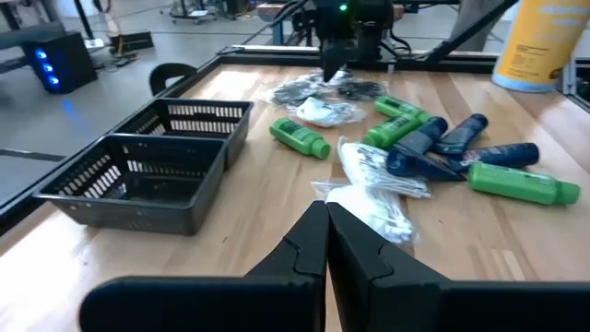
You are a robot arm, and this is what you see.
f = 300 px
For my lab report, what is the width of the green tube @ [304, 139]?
Close to 4 centimeters.
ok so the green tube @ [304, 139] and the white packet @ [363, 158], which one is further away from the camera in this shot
I'd go with the green tube.
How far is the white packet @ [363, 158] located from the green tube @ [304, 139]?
Roughly 9 centimeters.
